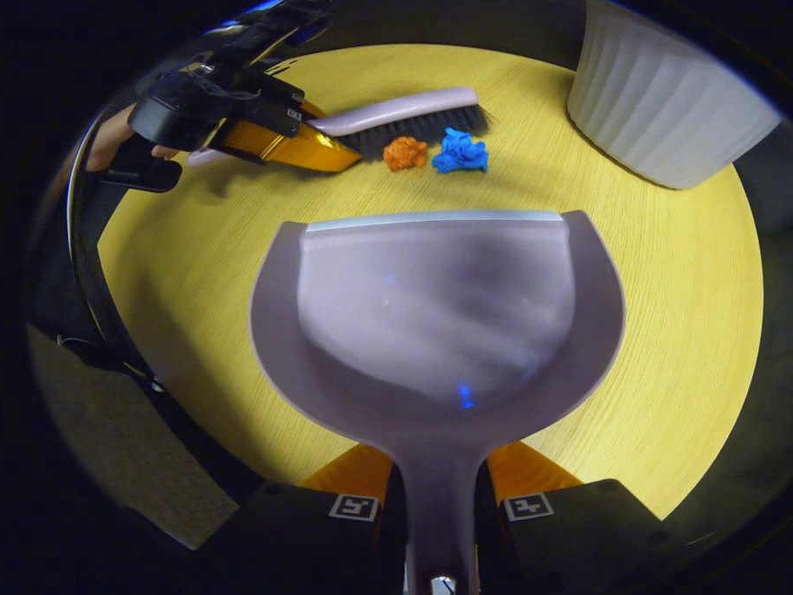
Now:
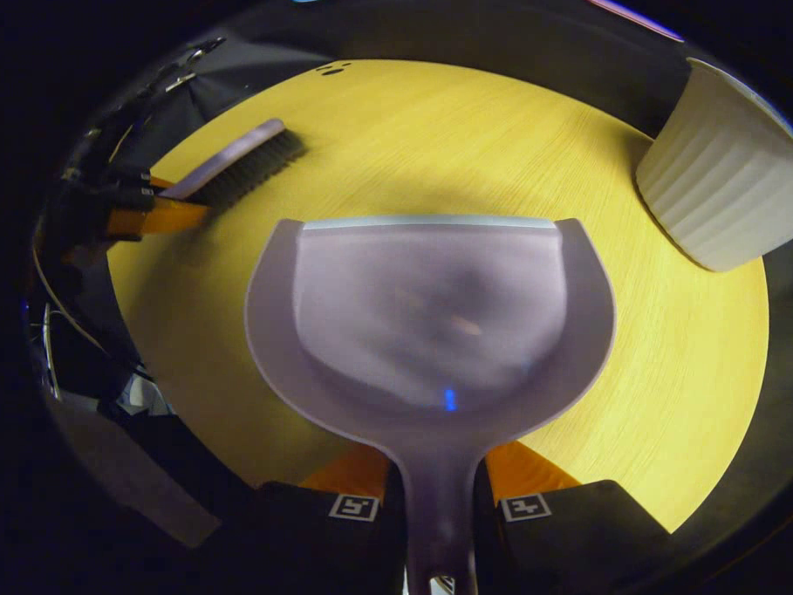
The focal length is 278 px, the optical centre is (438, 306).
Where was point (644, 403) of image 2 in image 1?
hidden
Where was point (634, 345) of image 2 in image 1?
hidden
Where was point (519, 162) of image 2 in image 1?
hidden
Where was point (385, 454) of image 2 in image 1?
on the gripper
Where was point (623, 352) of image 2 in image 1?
hidden
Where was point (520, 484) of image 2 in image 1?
on the gripper
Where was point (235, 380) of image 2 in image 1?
hidden
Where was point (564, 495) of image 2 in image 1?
on the gripper
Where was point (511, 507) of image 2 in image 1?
on the gripper
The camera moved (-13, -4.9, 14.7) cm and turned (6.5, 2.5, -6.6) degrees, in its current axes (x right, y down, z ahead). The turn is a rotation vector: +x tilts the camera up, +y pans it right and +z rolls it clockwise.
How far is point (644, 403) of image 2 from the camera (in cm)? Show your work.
In image 1: hidden, so can't triangulate
Depth by eye ≈ 16.2 cm
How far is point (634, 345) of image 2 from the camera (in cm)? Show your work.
In image 1: hidden, so can't triangulate
Depth by eye ≈ 17.6 cm
